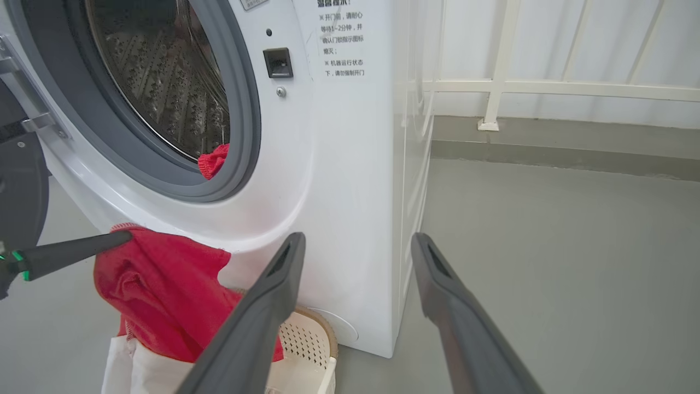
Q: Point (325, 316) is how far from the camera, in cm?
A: 40.0 cm.
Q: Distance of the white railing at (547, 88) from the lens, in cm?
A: 81.1 cm.
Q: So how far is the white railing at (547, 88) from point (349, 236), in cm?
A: 89.7 cm.
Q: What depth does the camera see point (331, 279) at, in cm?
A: 33.4 cm.
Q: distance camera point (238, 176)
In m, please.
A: 0.300 m.
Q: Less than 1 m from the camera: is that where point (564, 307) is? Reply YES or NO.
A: YES.
